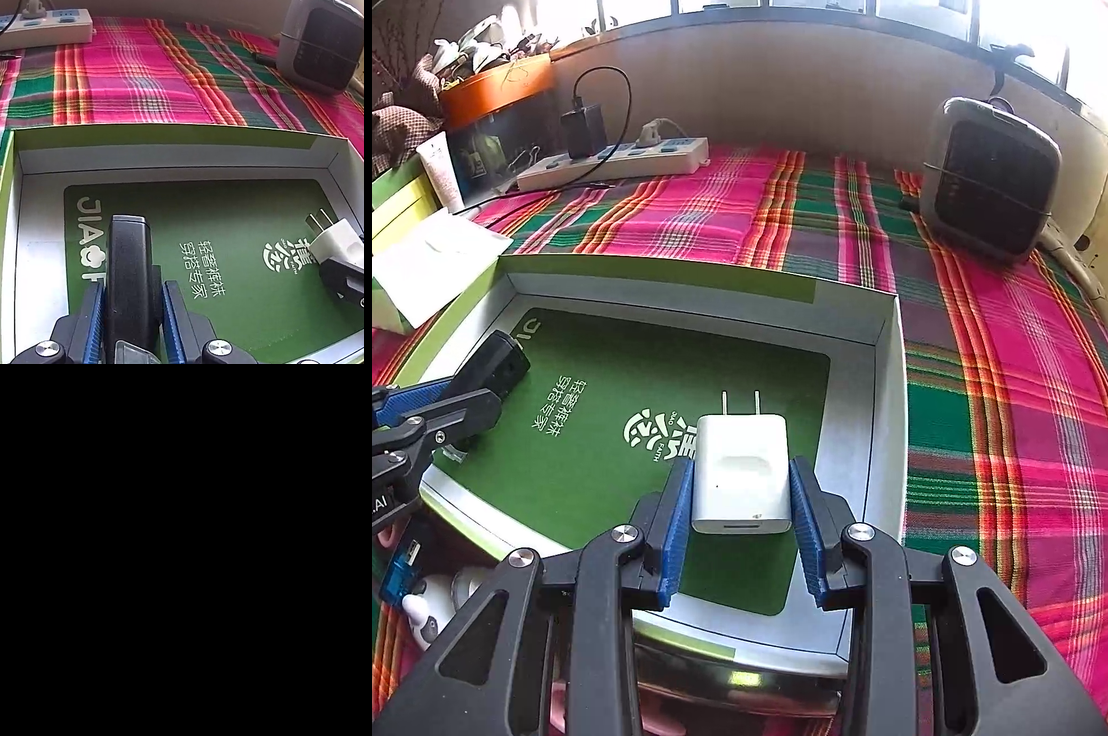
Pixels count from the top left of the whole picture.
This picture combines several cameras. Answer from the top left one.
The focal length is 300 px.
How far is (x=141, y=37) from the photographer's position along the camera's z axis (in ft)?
1.187

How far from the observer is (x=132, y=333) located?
0.314 feet

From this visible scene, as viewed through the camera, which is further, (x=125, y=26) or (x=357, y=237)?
(x=125, y=26)

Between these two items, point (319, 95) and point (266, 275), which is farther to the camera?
point (319, 95)

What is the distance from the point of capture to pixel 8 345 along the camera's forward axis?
0.293 ft

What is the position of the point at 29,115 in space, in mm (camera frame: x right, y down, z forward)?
(-112, -53, 202)

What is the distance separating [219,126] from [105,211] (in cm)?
8.6

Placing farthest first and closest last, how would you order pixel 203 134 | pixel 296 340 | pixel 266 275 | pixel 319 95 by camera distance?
pixel 319 95
pixel 203 134
pixel 266 275
pixel 296 340

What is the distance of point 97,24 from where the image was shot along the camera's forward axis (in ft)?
1.233

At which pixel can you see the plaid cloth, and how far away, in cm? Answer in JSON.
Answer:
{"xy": [129, 76], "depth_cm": 27.7}

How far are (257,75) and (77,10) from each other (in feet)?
0.815

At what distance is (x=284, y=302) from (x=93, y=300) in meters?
0.105

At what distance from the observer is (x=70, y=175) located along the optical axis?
17.1cm

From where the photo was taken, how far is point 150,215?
6.54 inches

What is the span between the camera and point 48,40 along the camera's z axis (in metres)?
0.297

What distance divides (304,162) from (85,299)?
191 millimetres

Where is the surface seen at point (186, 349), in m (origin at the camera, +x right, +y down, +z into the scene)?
(0.003, 0.047, 0.076)

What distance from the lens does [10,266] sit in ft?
0.381
